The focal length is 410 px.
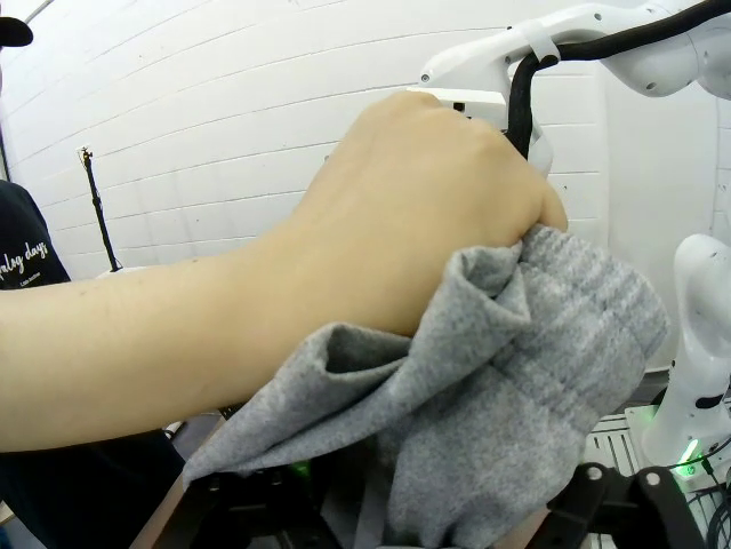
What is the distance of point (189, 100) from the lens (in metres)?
1.726

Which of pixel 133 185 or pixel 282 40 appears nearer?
pixel 282 40

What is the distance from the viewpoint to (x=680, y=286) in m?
0.515

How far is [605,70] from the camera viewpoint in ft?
4.051

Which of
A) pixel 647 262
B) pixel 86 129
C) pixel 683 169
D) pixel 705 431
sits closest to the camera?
pixel 705 431

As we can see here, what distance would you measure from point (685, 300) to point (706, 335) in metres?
0.066

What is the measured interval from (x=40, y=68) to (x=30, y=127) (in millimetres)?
422

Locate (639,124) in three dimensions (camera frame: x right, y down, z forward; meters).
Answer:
(1.076, -0.607, 1.280)

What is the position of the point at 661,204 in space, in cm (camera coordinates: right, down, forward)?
(123.6, -31.2, 137.8)

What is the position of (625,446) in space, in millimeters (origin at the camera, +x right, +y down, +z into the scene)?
(496, 317, 628)

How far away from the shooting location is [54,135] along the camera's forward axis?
196.8cm

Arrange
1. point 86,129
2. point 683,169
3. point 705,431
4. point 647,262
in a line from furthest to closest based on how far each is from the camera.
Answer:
point 86,129 → point 647,262 → point 683,169 → point 705,431

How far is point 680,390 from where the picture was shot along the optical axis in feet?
1.680

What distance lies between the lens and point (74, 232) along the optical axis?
7.318 feet

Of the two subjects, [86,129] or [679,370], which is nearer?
[679,370]

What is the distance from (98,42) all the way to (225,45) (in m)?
0.879

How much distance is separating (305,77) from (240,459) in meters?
1.761

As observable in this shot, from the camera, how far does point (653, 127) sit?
1.261 m

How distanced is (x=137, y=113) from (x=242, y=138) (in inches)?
26.32

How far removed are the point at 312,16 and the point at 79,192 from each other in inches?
69.09

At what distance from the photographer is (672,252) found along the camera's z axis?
144.5 centimetres

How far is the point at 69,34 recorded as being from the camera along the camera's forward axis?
5.466 ft

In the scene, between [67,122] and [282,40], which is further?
[67,122]
